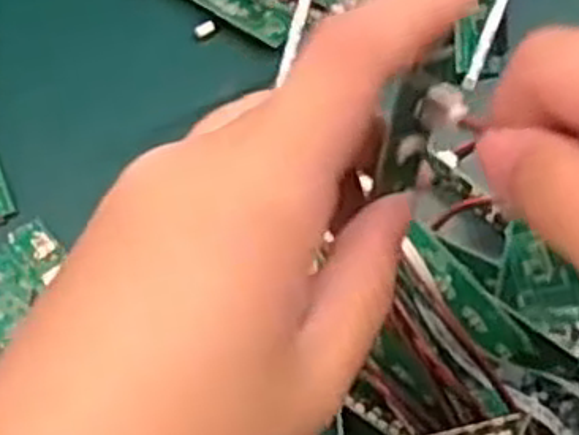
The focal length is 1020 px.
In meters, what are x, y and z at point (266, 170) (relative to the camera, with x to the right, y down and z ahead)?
(-0.004, -0.009, 0.186)

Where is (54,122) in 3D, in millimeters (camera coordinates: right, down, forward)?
(-95, -38, 405)

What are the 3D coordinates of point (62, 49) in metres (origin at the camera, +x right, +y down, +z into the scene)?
(-0.094, -0.069, 0.414)

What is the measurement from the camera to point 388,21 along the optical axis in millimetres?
194

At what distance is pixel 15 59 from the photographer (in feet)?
1.352

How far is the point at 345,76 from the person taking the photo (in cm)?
19.1

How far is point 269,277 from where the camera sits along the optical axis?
0.186 m

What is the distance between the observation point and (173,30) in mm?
419

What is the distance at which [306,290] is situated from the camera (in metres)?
0.194

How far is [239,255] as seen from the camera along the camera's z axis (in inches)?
7.22

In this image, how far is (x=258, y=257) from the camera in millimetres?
185

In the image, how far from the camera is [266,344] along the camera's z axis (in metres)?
0.188
